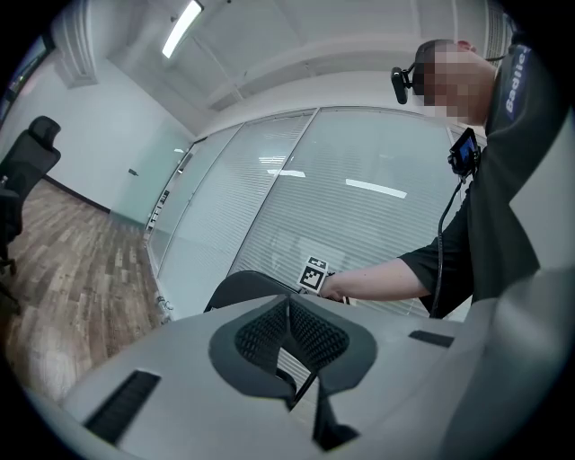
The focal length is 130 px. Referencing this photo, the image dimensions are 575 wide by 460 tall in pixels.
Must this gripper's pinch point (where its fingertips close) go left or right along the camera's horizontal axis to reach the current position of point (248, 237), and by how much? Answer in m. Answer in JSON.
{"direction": "left", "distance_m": 0.255}

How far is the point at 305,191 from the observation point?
794mm

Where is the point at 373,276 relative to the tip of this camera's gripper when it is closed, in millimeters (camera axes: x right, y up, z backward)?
(198, -58, -176)

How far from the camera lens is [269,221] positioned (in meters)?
0.819

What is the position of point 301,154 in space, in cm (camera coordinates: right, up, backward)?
(10.2, 55.4, -92.3)

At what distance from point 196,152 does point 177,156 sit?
37.73 inches

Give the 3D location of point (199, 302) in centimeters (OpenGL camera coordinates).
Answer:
(-65.2, -53.5, -82.5)

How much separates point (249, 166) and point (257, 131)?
61.2 centimetres

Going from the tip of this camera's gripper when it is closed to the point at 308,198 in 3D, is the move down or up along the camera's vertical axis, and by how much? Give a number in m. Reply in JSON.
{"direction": "up", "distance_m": 0.239}

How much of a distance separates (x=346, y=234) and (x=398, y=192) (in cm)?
37.0

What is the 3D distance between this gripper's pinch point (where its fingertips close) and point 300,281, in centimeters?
24.9

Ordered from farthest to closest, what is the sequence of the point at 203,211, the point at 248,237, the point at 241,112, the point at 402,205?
the point at 241,112 → the point at 203,211 → the point at 248,237 → the point at 402,205

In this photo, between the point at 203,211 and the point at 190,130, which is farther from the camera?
the point at 190,130

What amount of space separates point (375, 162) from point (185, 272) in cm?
165.1

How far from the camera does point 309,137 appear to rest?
96.7 centimetres

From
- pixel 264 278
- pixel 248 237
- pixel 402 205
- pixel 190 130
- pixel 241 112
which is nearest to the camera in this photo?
pixel 264 278

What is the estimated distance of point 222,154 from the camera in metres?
1.461

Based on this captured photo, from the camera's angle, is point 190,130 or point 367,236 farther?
point 190,130

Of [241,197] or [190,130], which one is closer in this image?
[241,197]

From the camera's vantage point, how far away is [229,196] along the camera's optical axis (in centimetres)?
106.7

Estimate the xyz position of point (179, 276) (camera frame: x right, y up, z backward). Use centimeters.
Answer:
(-100.6, -43.2, -102.7)

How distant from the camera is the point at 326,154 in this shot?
83.6 centimetres

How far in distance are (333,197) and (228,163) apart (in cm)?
117.7

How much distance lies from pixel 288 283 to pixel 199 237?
88.6 centimetres

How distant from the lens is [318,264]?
0.358m

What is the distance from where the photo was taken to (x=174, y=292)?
994 mm

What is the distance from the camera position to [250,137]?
135.3 centimetres
